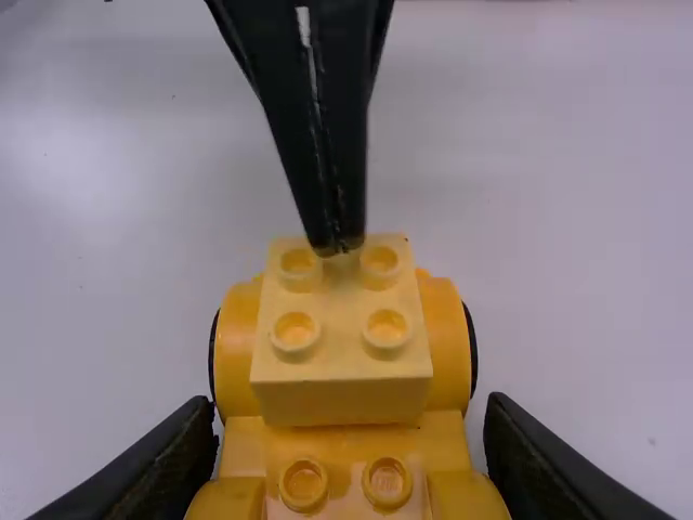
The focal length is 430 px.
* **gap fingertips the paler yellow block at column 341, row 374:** 0.9 in
